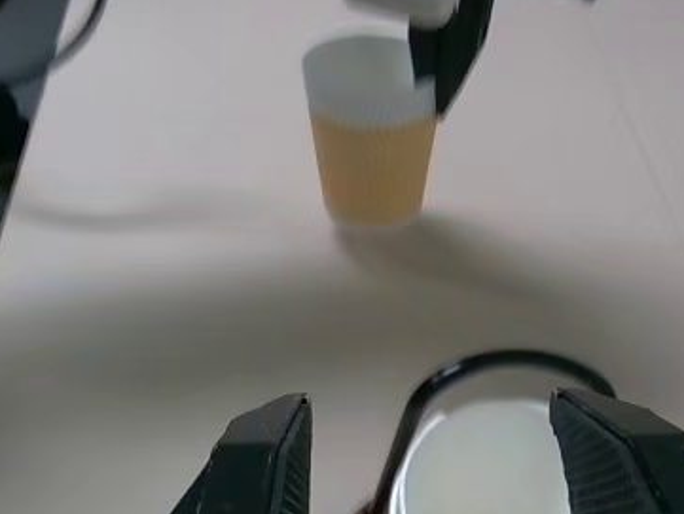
- depth at the spot at pixel [652, 302] (millimeters): 409
- distance camera to the spot at pixel [412, 215] (millimeters): 423
- the spot at pixel [592, 275] z distance from camera (millimeters): 417
- the spot at pixel [144, 279] z distance from camera (millimeters): 387
- distance the spot at pixel [592, 275] to the spot at pixel [84, 374] (millimeters): 273
